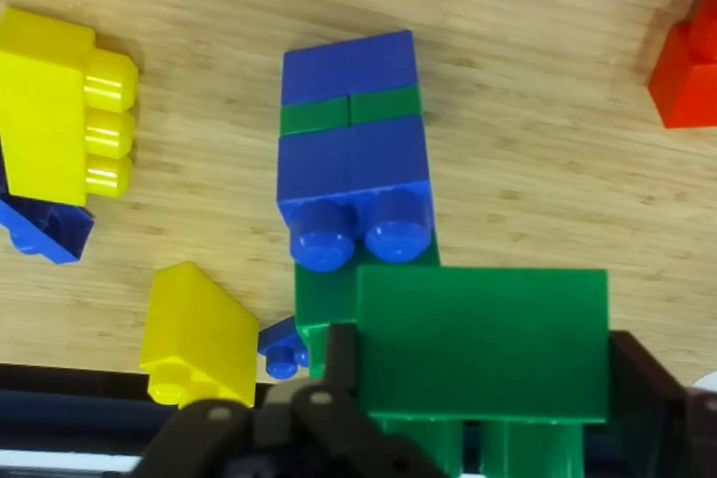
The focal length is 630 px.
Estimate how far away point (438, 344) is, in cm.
15.6
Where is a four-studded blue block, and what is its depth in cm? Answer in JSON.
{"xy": [281, 346], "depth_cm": 51.7}
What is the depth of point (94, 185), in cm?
34.1
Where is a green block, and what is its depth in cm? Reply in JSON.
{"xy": [380, 106], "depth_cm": 27.4}
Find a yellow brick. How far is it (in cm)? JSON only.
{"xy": [63, 82], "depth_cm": 28.2}
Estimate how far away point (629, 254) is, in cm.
46.7
